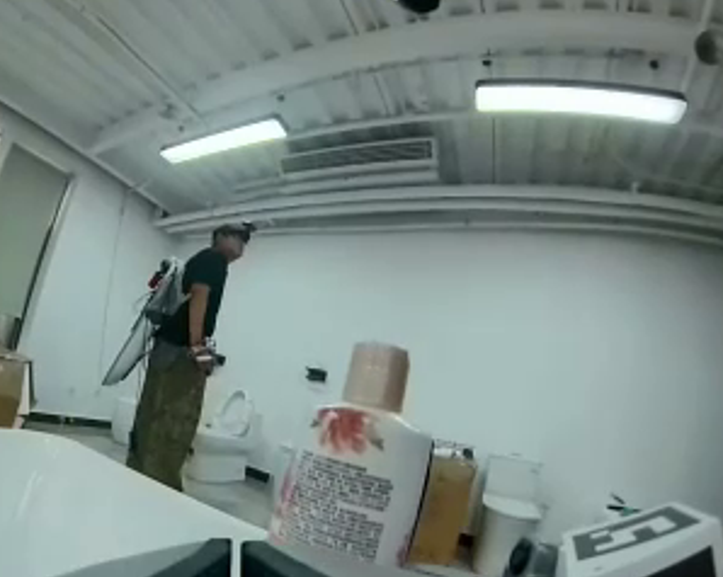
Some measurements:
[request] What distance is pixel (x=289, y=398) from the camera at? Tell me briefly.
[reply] Pixel (x=289, y=398) appears at a camera distance of 3.247 m.
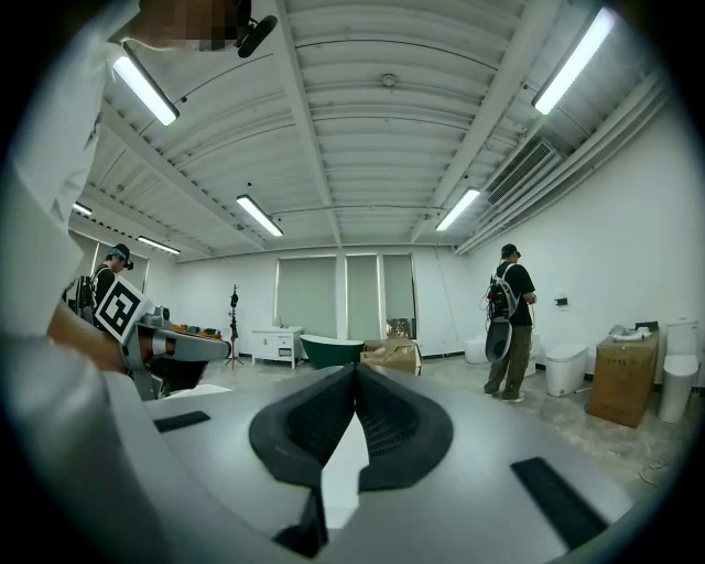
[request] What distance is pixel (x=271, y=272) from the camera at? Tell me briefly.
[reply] Pixel (x=271, y=272) appears at a camera distance of 4.013 m.
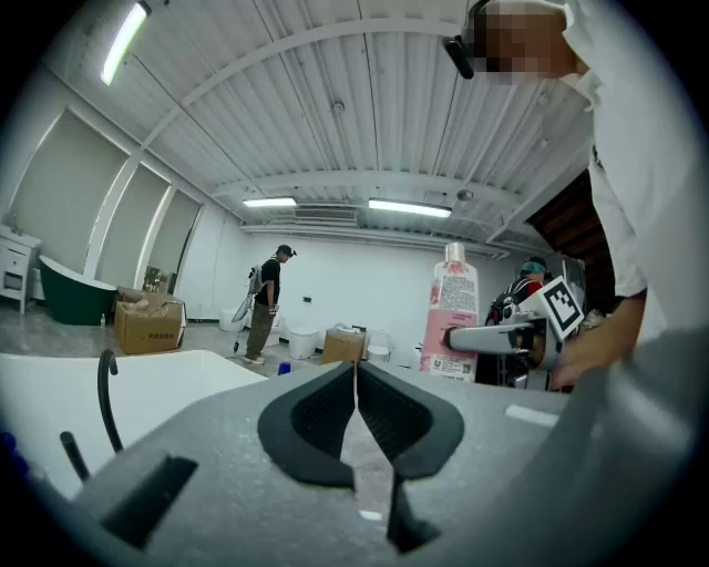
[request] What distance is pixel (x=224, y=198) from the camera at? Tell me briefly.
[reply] Pixel (x=224, y=198) appears at a camera distance of 3.034 m.
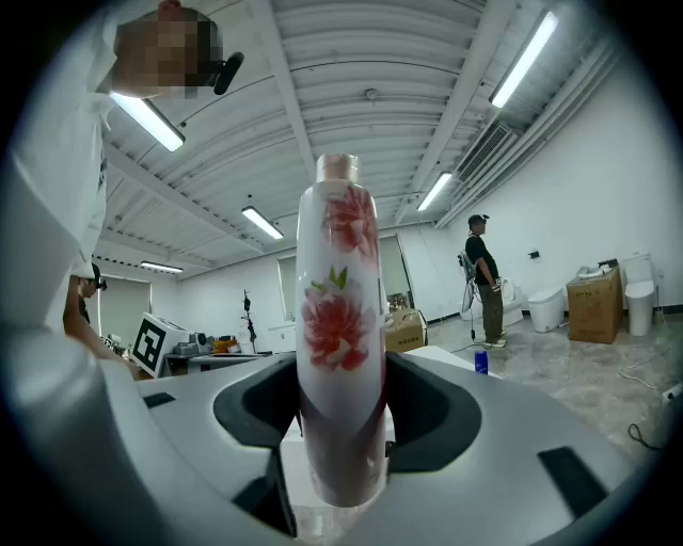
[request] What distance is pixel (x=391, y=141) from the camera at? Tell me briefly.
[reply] Pixel (x=391, y=141) appears at a camera distance of 1.758 m.
